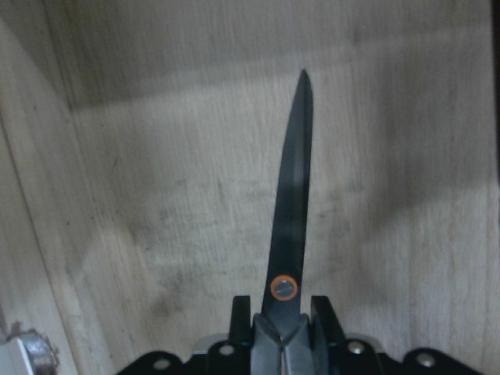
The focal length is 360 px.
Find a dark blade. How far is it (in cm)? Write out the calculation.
Position in the image: (291, 211)
Endpoints: (279, 332), (298, 82)
Apparent size = √((298 − 279)² + (332 − 82)²) = 251 px
Actual size ≈ 10.6 cm
Depth = focal length × actual size / apparent size = 360 × 10.6 / 251 = 15.2 cm
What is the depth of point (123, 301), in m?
0.197
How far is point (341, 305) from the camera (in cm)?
19.9
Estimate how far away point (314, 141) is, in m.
0.178
